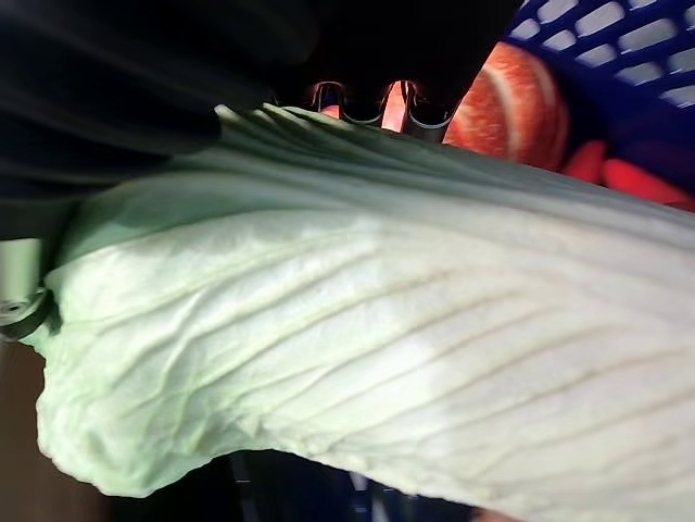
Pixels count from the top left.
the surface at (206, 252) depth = 6.4cm.
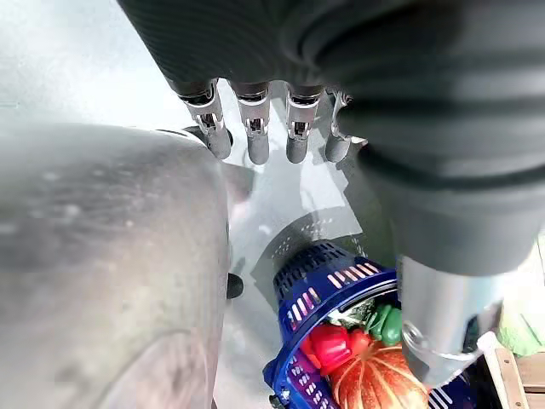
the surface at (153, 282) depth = 9.9cm.
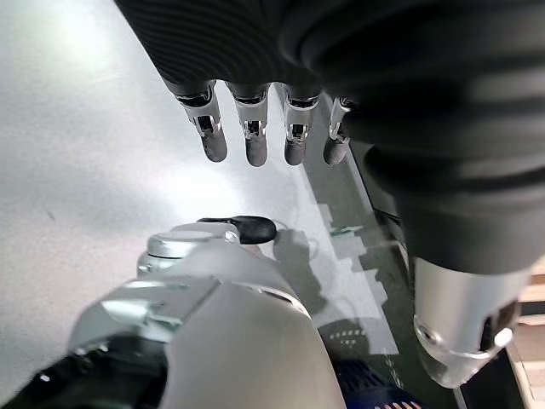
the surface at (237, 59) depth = 7.7cm.
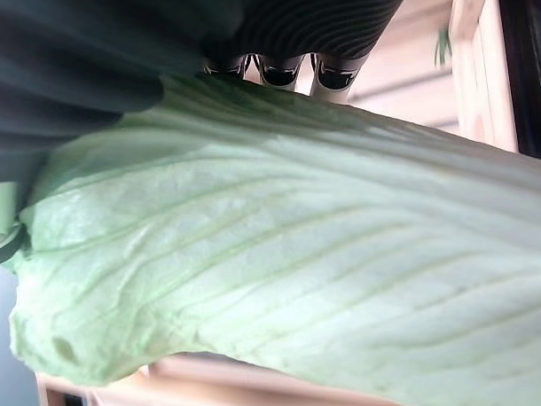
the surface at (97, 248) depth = 7.9cm.
